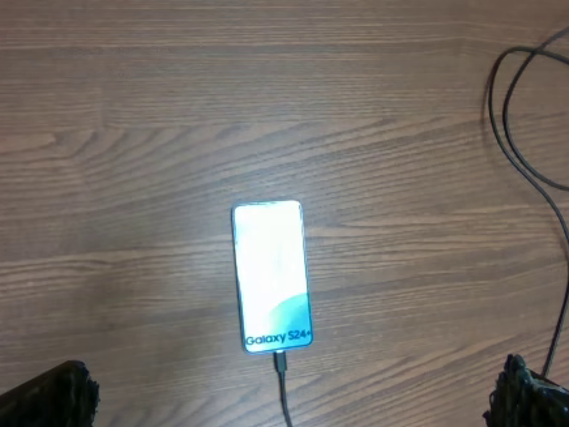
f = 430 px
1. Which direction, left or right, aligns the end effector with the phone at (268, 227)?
Left, as far as I can tell.
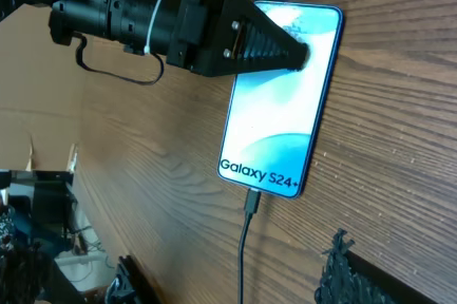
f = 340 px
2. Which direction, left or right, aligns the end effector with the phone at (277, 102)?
Right, as far as I can tell.
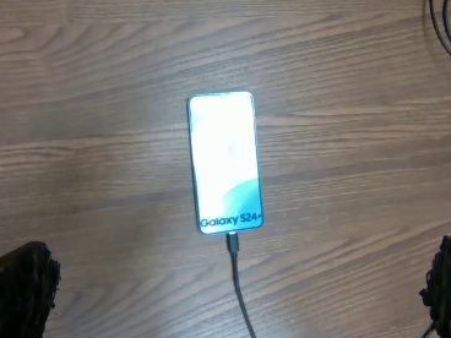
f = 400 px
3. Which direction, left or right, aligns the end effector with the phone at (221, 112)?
Left, as far as I can tell.
